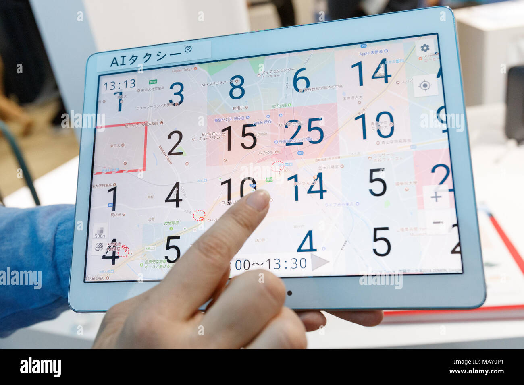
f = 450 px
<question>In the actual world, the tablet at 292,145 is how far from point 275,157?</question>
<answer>0.013 meters.</answer>
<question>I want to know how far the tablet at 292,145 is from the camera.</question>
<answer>0.276 meters.</answer>
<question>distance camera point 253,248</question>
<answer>0.273 meters.</answer>
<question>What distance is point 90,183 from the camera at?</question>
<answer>0.293 meters.</answer>
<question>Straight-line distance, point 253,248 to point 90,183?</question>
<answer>0.116 meters.</answer>
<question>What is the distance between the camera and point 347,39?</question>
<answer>0.282 meters.</answer>
